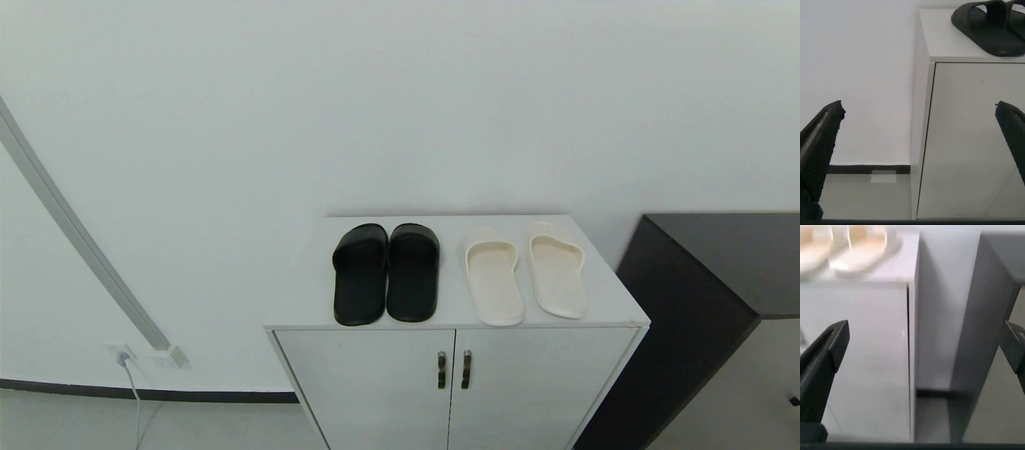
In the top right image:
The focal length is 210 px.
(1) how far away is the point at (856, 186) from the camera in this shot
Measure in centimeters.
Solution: approximately 87.3 cm
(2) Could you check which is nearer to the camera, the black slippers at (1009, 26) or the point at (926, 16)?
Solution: the black slippers at (1009, 26)
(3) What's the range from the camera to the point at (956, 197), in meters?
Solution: approximately 0.597 m
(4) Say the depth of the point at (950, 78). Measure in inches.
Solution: approximately 12.4 in
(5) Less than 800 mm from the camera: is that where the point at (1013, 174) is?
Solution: yes
